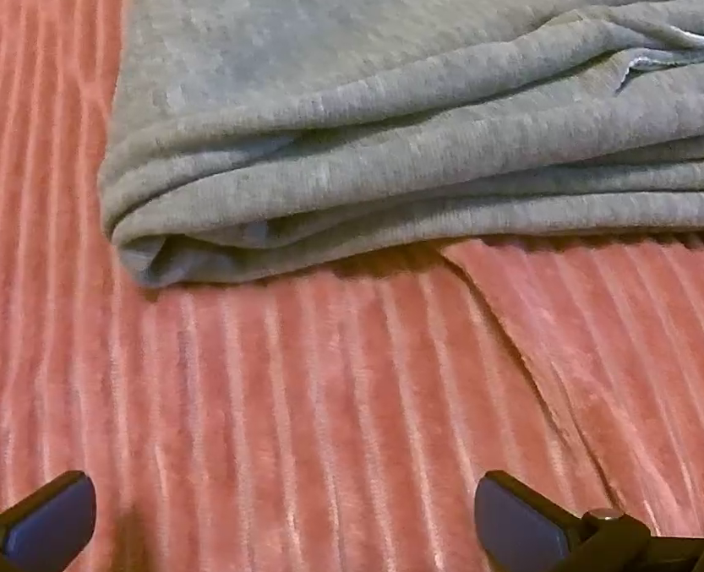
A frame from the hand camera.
Is it the case that point (69,311) lies farther from the camera than point (690,492)?
Yes
Along the viewing direction, how far away is point (570,341)? Report lengths in centimetres. Digits only.
18.3
Please tell me the depth of point (374,232) as seen from the camera. Report lengths in centimetres. Digits only.
19.2
